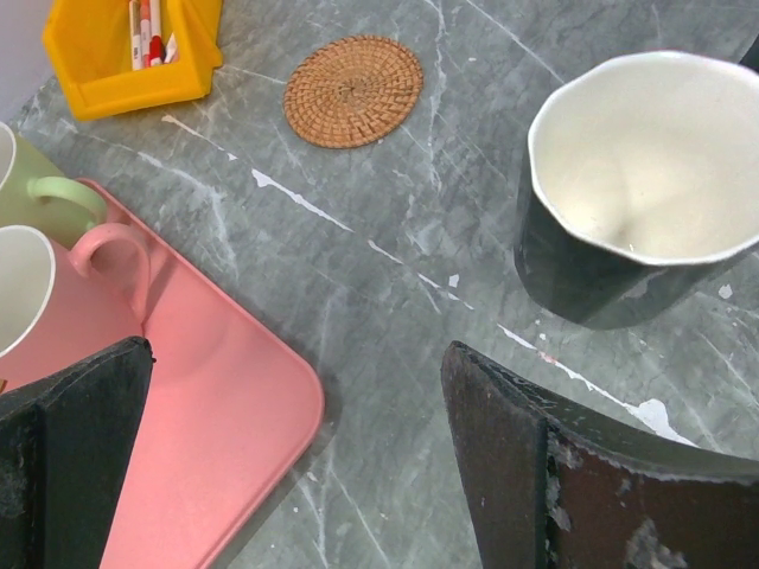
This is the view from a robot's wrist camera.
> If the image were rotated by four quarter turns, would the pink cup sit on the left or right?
left
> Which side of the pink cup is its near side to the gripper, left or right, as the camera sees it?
right
